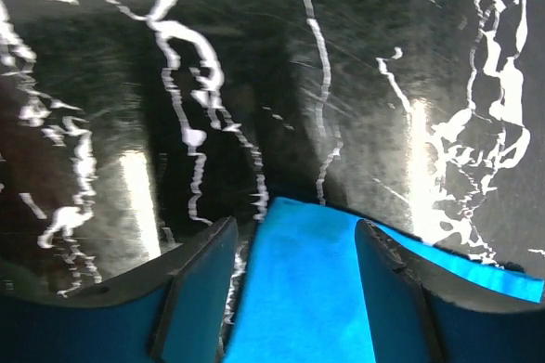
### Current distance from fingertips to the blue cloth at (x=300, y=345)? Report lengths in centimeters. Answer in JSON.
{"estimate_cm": 6.4}

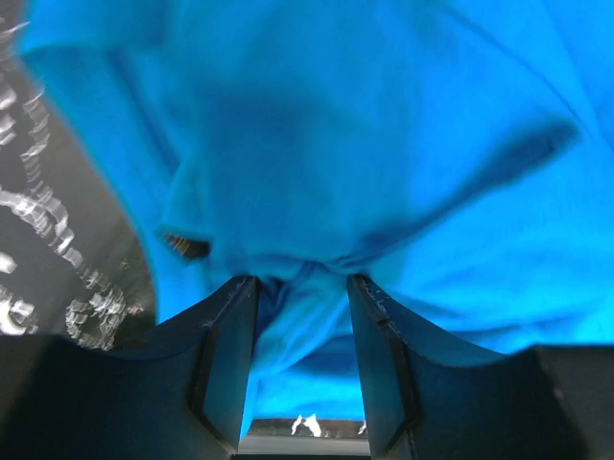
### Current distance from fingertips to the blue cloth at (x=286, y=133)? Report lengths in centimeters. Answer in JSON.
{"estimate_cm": 6.0}

